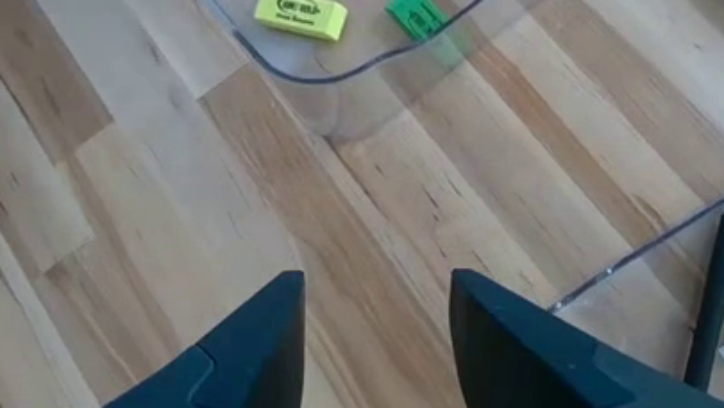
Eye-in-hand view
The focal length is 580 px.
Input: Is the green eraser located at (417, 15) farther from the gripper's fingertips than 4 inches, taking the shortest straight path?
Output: Yes.
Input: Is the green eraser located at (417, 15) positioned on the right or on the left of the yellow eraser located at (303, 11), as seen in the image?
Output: Right.
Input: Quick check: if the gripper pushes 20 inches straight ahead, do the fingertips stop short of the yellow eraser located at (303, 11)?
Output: No.
